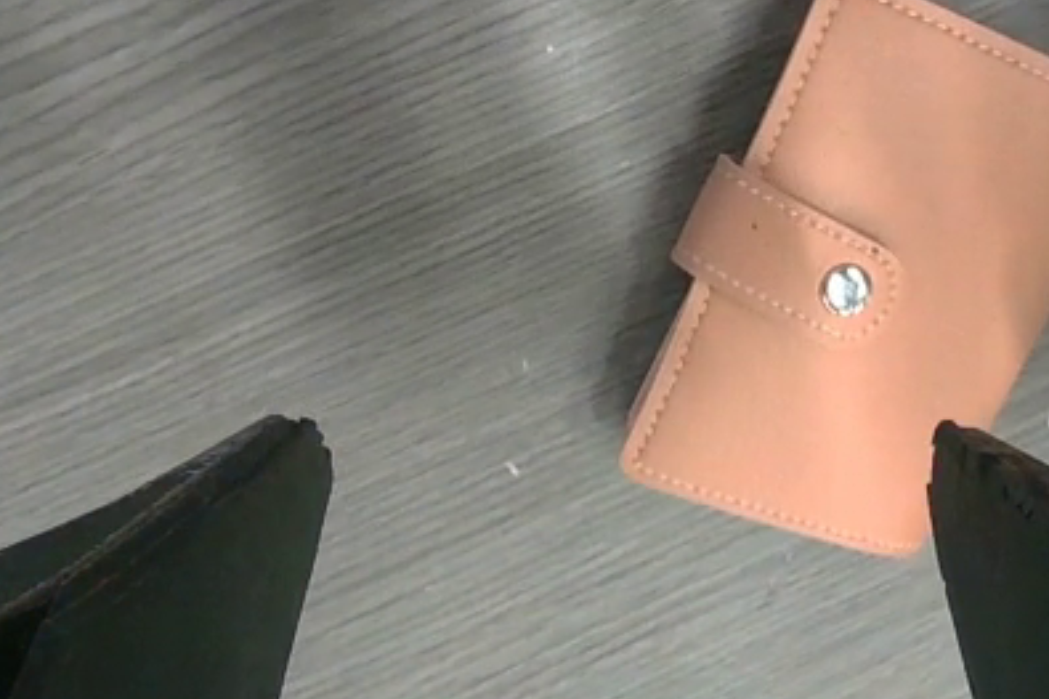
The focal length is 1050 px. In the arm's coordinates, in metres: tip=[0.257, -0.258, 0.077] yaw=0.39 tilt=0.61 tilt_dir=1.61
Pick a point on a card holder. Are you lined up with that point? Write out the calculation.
Card holder: pixel (896, 235)
Going straight down, the gripper lands at: (554, 315)
Error right in the picture: about 0.061 m
Error up in the picture: about 0.018 m
Picture right, in the arm's axes = (cos(yaw), sin(yaw)) = (cos(0.39), sin(0.39)) = (0.925, 0.380)
Picture up, in the arm's axes = (-sin(yaw), cos(yaw)) = (-0.380, 0.925)
Move = error right * picture right + error up * picture up = 0.061 * (0.925, 0.380) + 0.018 * (-0.380, 0.925) = (0.050, 0.040) m
Goal = tip + move = (0.257, -0.258) + (0.050, 0.040) = (0.307, -0.218) m
Length of the move = sqrt(0.050^2 + 0.040^2) = 0.064 m
Lined up (within 0.02 m)? 0.064 >= 0.02, so no
